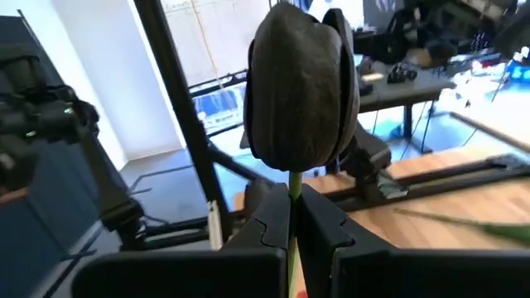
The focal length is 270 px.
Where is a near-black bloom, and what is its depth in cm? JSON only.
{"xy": [302, 91], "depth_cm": 8.0}
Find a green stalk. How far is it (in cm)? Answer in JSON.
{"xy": [293, 186], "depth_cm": 9.4}
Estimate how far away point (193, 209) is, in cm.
219.2
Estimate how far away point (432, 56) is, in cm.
41.4
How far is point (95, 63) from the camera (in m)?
2.798
